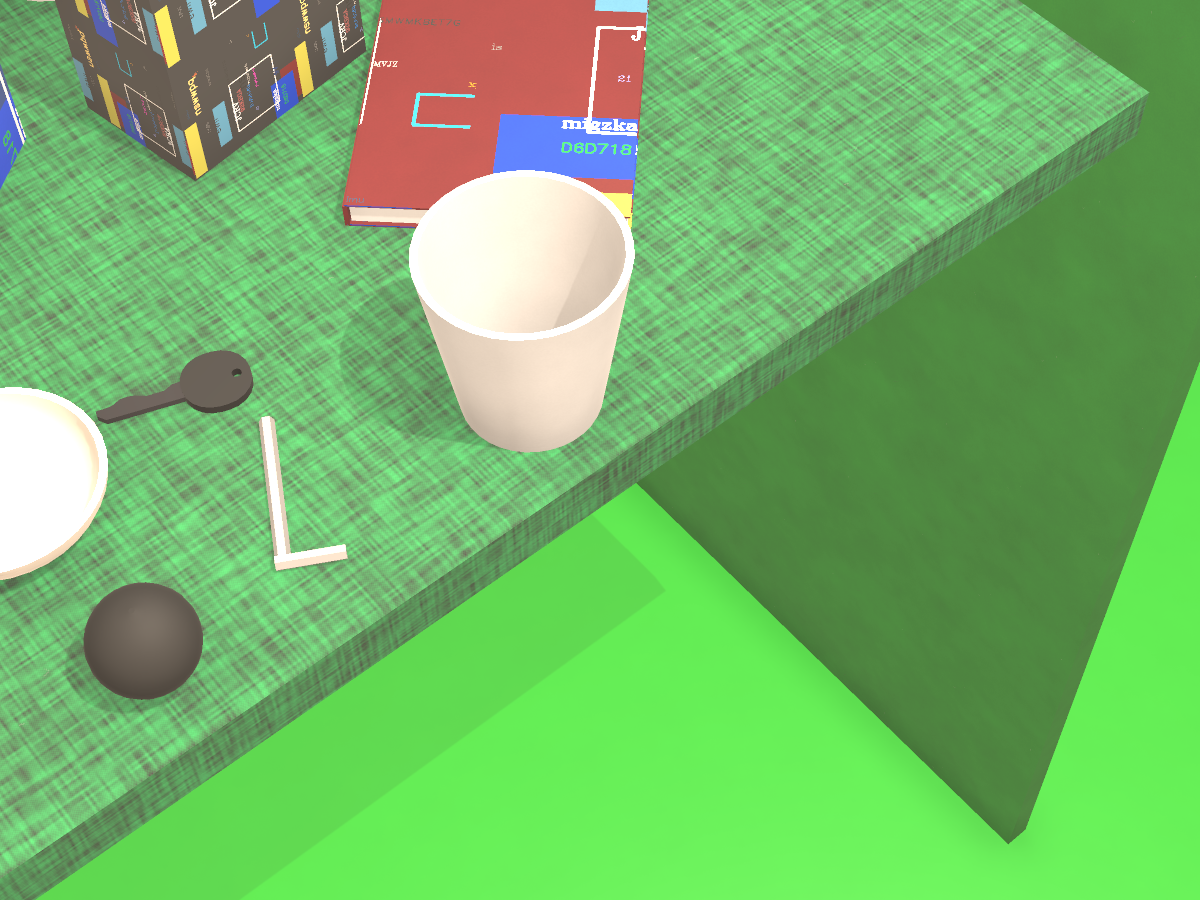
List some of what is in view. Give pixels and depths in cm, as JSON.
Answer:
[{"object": "hex key", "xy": [279, 509], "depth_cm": 72.6}, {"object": "ball", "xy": [143, 641], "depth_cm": 65.8}]

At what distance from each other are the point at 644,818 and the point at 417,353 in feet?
3.012

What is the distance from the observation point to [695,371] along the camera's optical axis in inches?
30.23

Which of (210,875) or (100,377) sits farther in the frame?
(210,875)

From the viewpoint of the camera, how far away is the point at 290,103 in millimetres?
851

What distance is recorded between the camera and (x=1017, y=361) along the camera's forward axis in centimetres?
122.2

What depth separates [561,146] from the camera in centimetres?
82.2

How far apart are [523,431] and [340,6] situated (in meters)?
0.228

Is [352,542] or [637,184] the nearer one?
[352,542]

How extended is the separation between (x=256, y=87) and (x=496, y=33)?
0.108m

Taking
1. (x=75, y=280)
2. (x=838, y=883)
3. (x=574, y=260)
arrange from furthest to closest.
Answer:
(x=838, y=883)
(x=75, y=280)
(x=574, y=260)

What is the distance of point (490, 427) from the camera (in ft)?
2.416

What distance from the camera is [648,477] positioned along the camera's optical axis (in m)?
1.787

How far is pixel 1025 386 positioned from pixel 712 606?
1.847ft

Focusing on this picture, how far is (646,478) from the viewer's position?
1792 millimetres

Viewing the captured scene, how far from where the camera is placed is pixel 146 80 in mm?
797

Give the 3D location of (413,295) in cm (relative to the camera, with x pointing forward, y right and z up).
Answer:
(79.2, -7.4, 6.2)

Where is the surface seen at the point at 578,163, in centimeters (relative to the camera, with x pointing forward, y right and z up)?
(81.6, -0.9, 11.8)
